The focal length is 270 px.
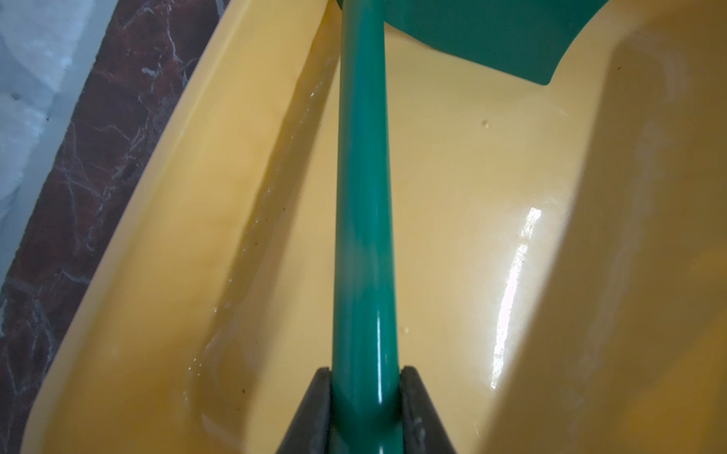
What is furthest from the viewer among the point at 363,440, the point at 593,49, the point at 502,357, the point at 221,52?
the point at 593,49

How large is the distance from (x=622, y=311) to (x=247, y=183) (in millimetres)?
227

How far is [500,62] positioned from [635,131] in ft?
0.325

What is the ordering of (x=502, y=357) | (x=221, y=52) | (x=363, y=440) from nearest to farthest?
(x=363, y=440) < (x=221, y=52) < (x=502, y=357)

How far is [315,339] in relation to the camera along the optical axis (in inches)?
6.27

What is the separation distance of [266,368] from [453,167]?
15.8 cm

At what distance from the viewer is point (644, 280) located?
0.154 metres

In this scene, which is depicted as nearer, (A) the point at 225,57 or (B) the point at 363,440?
(B) the point at 363,440

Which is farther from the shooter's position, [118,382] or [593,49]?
[593,49]

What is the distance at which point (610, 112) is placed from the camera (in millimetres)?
175

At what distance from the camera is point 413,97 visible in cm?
17.4

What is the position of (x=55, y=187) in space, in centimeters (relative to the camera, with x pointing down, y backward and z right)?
(-2.4, -17.7, -19.7)

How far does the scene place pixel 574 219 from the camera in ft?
0.550

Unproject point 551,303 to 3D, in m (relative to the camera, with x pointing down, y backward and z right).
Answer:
(0.043, -0.163, 0.114)

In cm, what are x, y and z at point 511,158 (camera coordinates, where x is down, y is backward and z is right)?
(-4.0, -17.1, 9.4)

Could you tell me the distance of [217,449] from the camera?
148mm

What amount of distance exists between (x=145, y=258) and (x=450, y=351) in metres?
0.157

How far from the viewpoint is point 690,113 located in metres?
0.165

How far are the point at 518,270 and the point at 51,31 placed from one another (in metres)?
0.345

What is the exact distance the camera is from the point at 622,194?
17.0 centimetres

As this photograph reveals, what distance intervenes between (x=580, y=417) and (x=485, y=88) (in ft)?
0.633

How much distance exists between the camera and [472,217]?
16.7 centimetres

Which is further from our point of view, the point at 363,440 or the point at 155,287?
the point at 155,287
